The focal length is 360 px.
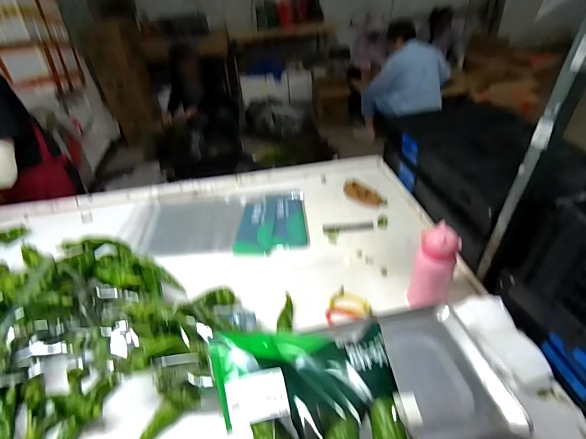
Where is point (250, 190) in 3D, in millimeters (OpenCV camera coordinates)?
(-138, -94, 1172)

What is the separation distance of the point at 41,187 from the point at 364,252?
1.048 meters

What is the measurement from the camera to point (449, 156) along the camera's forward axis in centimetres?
92.0

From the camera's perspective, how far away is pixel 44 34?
2132 mm

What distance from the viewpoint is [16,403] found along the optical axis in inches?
25.32

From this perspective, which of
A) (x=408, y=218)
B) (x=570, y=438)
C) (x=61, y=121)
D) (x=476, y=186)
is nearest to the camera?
(x=570, y=438)

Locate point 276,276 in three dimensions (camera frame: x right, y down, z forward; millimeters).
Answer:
(-41, 140, 880)

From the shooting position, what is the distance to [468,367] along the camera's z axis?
55.4 centimetres

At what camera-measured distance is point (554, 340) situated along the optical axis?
62.6 centimetres

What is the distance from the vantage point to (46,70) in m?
2.121

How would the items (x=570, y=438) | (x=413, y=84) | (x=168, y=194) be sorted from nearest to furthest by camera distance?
(x=570, y=438) → (x=168, y=194) → (x=413, y=84)

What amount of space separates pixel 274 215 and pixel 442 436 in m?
0.702

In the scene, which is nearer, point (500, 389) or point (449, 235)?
point (500, 389)

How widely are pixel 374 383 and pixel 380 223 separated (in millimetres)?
672

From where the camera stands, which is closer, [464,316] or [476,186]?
[464,316]

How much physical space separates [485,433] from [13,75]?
105.21 inches

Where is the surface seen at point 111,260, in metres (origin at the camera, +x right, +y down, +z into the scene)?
(-0.458, 0.102, 0.906)

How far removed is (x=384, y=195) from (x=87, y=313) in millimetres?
847

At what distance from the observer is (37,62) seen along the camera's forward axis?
81.99 inches

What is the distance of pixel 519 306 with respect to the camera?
0.657 m

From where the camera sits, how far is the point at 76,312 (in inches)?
28.55

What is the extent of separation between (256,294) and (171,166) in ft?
6.041

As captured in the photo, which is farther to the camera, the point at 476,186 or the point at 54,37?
the point at 54,37
